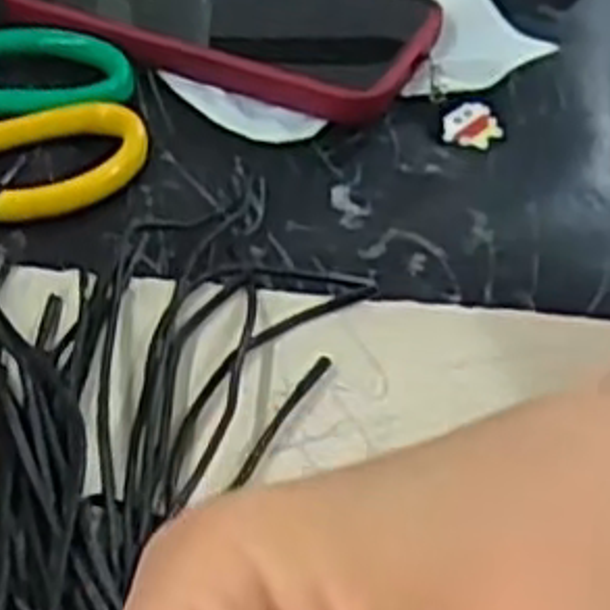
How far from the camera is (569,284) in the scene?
1.316ft

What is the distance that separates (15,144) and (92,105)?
0.104 ft

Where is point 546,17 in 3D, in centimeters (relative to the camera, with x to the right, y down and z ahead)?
(9.6, -11.6, 52.1)

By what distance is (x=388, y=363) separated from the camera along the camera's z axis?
343 millimetres

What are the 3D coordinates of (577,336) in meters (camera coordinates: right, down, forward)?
(0.075, 0.009, 0.357)

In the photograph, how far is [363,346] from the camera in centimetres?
34.7

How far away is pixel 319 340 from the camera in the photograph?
13.62 inches

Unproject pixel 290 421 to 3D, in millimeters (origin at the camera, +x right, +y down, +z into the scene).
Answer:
(-4, 30, 324)

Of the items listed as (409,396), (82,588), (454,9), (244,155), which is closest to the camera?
(82,588)

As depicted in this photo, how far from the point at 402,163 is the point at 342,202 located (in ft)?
0.110

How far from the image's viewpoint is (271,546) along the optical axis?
0.166m

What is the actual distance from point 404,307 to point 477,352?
0.025 metres

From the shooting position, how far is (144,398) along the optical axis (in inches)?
12.69

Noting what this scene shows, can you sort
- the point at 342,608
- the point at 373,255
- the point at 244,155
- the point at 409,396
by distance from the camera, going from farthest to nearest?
the point at 244,155 → the point at 373,255 → the point at 409,396 → the point at 342,608

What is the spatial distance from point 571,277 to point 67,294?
160 mm

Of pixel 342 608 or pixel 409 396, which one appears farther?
pixel 409 396

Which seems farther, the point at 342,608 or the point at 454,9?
the point at 454,9

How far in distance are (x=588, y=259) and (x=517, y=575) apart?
270mm

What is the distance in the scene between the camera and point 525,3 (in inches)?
20.77

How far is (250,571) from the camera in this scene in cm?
16.5

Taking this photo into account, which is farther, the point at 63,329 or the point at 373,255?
the point at 373,255

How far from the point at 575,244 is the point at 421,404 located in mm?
111

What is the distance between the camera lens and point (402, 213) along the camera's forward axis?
16.73 inches
